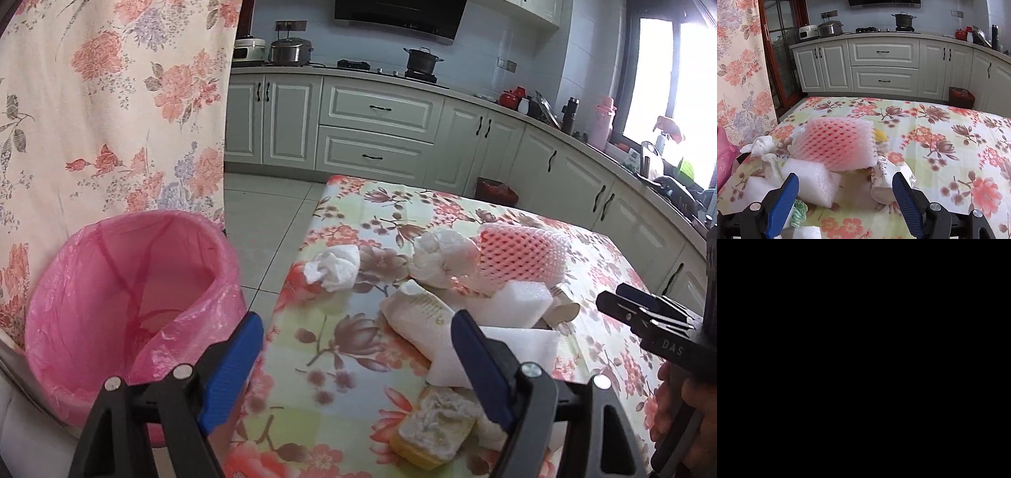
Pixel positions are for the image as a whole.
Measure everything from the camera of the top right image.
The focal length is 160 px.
[INFO] the worktop near (972, 161) depth estimate (cm): 26
[INFO] the point at (935, 147) distance from lens (cm): 30
[INFO] camera-nearest of the point at (849, 93) and the point at (934, 55): point at (934, 55)
[INFO] more remote of the point at (786, 30) and the point at (837, 237): point at (786, 30)
